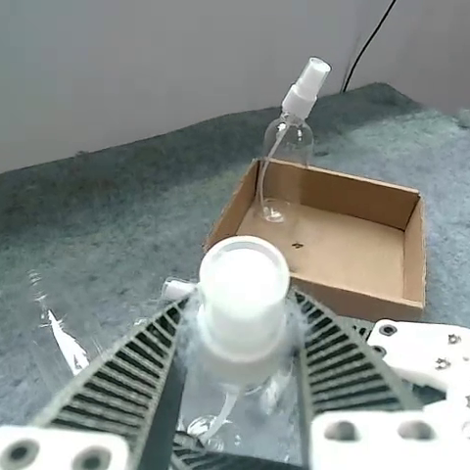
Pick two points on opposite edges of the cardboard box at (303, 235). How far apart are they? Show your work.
True size ~ 15.7 cm
Edge pixels: (220, 217), (425, 262)
Apparent size = sqrt((425 - 220)**2 + (262 - 217)**2) = 210 px
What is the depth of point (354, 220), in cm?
41.2
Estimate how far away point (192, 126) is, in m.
0.543
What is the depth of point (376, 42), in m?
0.656
